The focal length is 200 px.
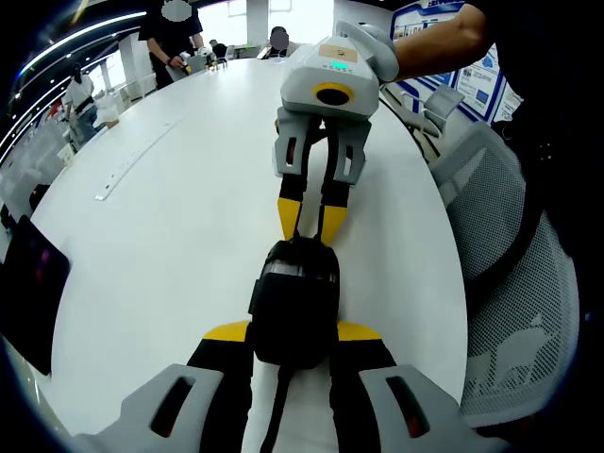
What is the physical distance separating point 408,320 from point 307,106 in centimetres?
22.2

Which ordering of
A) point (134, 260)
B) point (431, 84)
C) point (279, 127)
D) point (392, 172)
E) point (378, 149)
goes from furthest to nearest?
point (431, 84), point (378, 149), point (392, 172), point (134, 260), point (279, 127)

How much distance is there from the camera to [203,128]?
364 millimetres

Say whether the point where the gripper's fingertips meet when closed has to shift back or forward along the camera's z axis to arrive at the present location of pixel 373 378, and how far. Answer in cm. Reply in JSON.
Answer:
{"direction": "back", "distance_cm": 6.1}

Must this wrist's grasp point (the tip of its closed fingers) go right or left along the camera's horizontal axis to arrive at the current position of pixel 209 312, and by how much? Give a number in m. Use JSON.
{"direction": "left", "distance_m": 0.087}

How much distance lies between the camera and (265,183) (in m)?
0.26

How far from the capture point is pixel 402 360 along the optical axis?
14.4 cm

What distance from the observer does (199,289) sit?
174 mm

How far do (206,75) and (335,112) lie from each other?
1.21 m

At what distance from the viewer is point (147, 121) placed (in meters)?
0.44

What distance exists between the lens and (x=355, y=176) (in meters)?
0.17

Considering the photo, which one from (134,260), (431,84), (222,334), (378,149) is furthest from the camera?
(431,84)

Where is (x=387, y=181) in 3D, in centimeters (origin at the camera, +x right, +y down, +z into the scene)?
(14.0, -7.6, 28.3)

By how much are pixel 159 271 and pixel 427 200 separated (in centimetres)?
38.3

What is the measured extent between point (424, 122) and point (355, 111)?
195.8cm

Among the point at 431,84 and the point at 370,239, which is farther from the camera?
the point at 431,84

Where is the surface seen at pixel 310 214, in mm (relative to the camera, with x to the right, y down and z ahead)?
(16, -19, 235)

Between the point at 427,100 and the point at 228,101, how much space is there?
2236 millimetres

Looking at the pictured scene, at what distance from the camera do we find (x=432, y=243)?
22.2 centimetres

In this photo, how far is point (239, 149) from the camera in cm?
31.0

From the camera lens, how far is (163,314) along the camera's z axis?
6.05 inches

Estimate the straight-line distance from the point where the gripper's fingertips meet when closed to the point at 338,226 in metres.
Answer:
0.10

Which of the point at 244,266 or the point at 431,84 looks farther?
the point at 431,84

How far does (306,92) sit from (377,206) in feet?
0.60

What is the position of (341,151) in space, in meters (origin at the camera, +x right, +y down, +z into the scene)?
(0.040, -0.072, 0.169)

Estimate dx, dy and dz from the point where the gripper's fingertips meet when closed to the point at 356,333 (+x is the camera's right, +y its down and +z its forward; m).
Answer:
(0.027, -0.004, -0.023)
